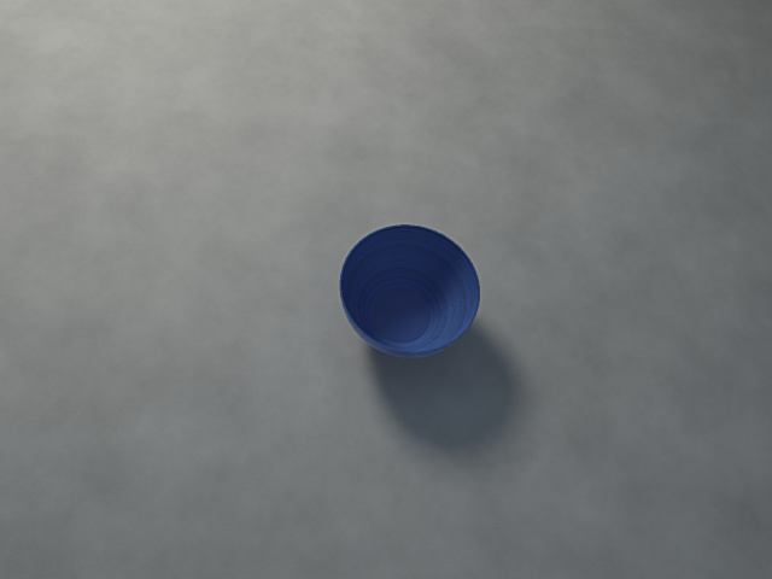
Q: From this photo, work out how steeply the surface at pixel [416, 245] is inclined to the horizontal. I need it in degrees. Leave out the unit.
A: 70
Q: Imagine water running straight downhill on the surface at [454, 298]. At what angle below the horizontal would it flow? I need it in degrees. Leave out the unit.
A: 59
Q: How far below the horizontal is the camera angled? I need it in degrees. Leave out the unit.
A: 64
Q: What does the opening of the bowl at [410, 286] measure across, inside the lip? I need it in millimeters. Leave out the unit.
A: 93
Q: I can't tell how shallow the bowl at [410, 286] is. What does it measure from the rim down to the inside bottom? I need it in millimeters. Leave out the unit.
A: 50
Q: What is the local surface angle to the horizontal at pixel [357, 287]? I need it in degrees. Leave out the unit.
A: 57
